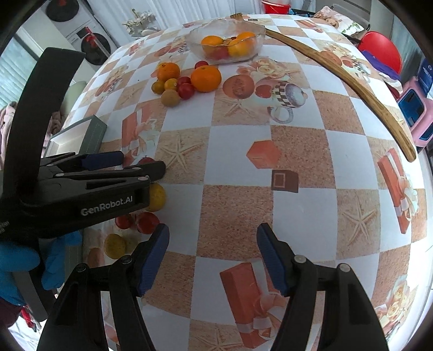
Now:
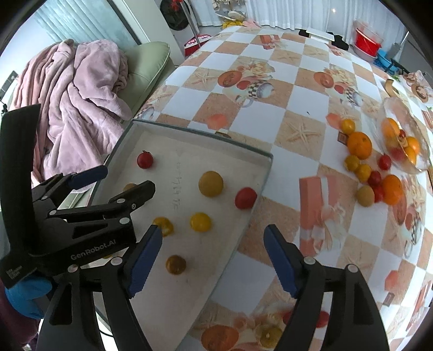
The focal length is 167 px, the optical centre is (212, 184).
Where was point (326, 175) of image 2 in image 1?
[141, 107]
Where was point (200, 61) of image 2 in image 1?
[89, 86]
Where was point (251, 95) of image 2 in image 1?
[108, 92]
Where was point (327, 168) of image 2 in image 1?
[143, 103]
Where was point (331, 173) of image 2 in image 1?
[145, 104]
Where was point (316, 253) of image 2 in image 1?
[134, 158]
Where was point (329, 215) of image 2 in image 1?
[142, 128]
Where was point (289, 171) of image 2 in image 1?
[117, 120]
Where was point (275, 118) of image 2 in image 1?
[117, 96]
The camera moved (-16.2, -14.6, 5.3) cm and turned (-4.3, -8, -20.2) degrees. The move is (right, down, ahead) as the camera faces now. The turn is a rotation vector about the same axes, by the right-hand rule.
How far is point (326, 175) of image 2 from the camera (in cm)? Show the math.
Match in image 1: (141, 107)
Lens distortion: too large to triangulate
Depth by eye ≈ 16.2 cm
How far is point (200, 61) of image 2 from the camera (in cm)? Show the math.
Match in image 1: (89, 86)
Lens distortion: too large to triangulate
Depth by eye ≈ 28.0 cm
